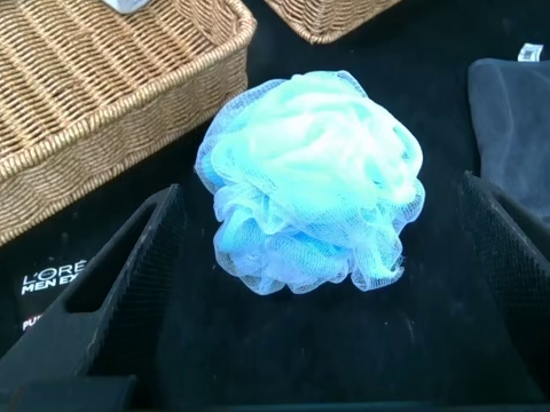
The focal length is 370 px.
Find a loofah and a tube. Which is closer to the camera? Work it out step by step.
Loofah: pixel (315, 182), depth ≈ 19.1 cm
Tube: pixel (52, 280), depth ≈ 23.6 cm
Depths: 19.1 < 23.6
Closer to the camera: loofah
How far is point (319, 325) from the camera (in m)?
0.256
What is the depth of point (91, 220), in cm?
26.2
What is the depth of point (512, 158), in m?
0.317
